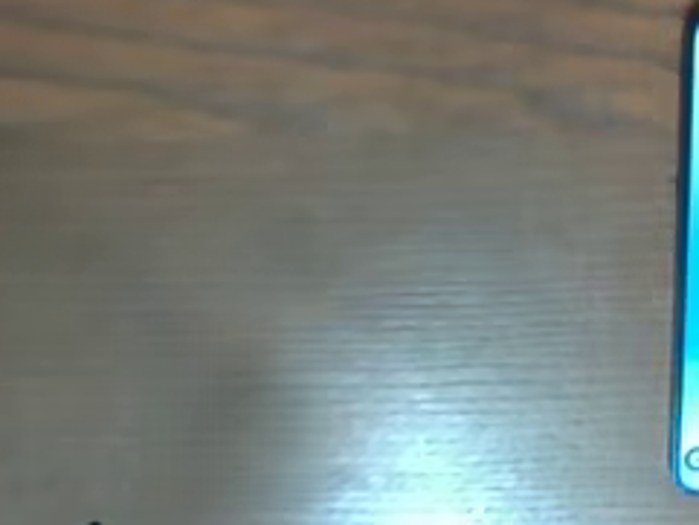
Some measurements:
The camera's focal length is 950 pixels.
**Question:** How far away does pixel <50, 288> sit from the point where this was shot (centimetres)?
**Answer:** 30.7 centimetres

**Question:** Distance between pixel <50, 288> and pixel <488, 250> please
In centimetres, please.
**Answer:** 13.4 centimetres

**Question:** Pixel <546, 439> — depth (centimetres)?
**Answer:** 30.5 centimetres

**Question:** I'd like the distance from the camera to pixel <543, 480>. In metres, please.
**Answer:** 0.309 metres

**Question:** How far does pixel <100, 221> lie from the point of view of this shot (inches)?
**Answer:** 11.8 inches

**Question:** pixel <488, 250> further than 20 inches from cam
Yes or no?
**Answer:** no

